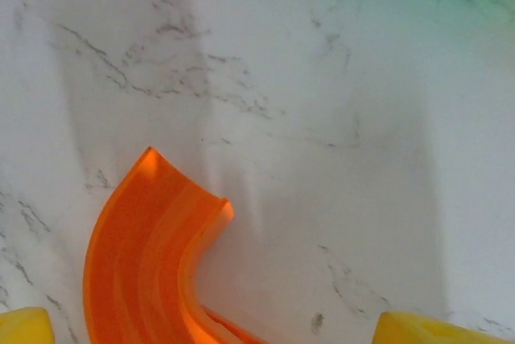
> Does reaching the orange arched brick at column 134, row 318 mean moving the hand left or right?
left
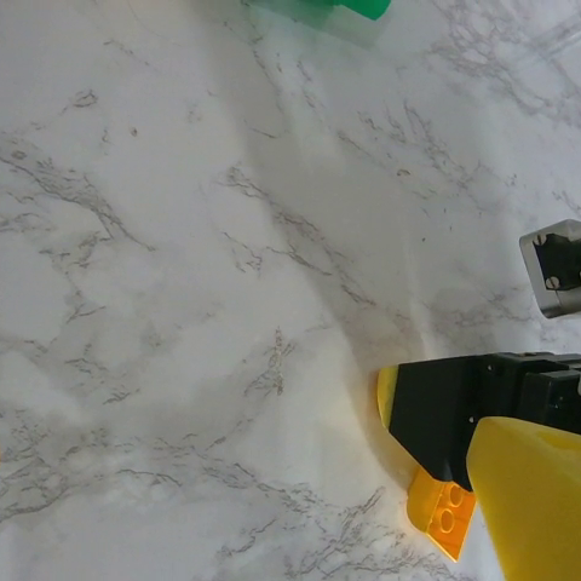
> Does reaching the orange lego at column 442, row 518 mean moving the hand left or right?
right
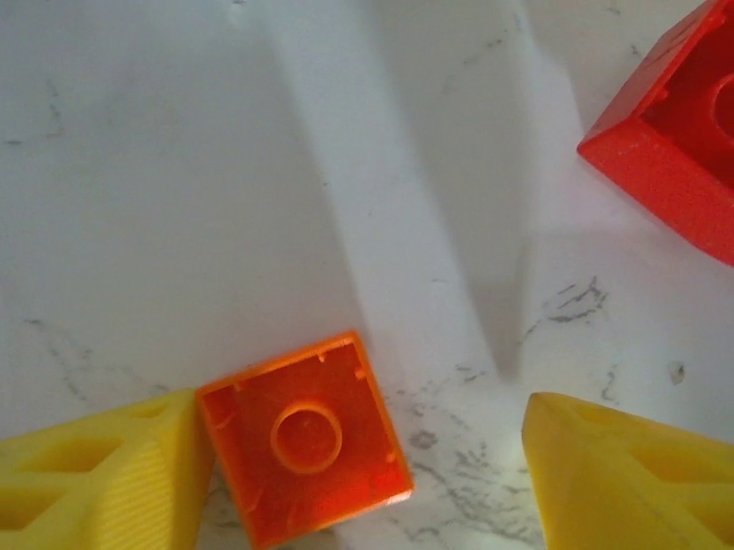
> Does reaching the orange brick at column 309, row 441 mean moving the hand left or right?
left
